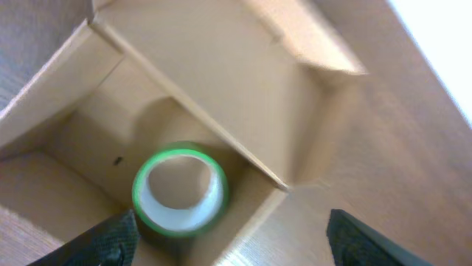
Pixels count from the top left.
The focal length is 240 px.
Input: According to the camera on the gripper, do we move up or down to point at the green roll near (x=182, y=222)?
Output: Down
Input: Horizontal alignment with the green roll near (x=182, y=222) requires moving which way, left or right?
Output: Left
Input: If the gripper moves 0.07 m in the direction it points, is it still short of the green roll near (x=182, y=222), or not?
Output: Yes
